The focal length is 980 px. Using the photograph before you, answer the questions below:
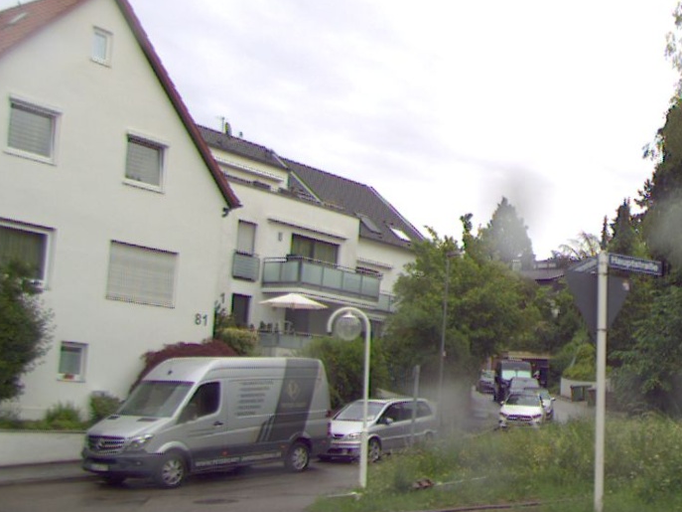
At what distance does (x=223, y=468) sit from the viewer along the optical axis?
21.6 m

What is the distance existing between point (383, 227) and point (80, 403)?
94.5ft

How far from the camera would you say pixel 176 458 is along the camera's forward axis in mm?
20814

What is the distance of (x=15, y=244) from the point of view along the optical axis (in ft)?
78.2

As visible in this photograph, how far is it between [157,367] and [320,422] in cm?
421

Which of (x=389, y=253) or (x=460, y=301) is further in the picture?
(x=389, y=253)

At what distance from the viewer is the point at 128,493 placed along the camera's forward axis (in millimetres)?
17888

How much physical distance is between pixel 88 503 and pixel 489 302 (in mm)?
27249

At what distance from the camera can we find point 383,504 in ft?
42.3

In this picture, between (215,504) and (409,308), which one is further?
(409,308)

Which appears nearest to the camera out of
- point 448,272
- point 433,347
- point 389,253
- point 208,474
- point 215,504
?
point 215,504

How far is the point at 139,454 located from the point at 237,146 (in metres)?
28.0

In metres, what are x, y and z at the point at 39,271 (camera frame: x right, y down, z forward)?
(-7.10, 0.44, 25.78)

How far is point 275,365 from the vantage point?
76.2 feet

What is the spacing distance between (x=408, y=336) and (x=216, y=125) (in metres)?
17.2

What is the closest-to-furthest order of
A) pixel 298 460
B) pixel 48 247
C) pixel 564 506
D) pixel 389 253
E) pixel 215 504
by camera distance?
pixel 564 506
pixel 215 504
pixel 298 460
pixel 48 247
pixel 389 253

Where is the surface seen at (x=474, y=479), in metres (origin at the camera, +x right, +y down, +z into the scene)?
(1.91, 3.14, 14.07)

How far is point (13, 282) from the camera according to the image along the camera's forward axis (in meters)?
23.7

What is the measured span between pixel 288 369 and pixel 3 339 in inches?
238

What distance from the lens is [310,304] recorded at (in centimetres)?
4375

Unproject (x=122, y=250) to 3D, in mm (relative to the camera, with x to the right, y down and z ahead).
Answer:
(-5495, -84, 27325)

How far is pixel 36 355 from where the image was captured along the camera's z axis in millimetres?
25484

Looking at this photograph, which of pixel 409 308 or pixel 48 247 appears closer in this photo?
pixel 48 247
